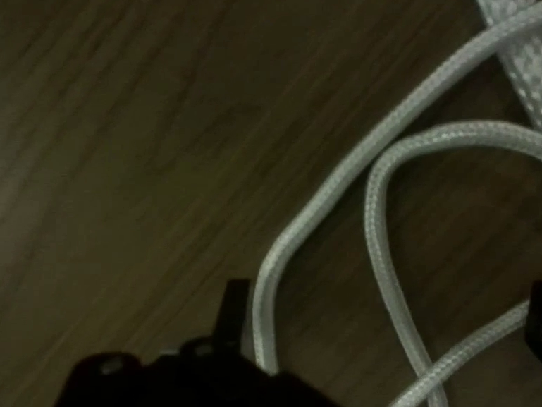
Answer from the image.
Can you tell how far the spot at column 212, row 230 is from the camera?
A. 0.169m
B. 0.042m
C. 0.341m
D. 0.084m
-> A
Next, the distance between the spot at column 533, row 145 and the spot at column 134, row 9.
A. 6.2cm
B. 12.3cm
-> B
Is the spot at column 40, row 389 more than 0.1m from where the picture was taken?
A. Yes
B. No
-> A
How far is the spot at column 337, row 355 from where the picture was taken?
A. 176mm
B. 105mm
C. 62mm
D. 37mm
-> A
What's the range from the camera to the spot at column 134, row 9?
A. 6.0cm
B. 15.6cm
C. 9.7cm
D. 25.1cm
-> B
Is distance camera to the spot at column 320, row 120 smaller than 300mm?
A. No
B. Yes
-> B
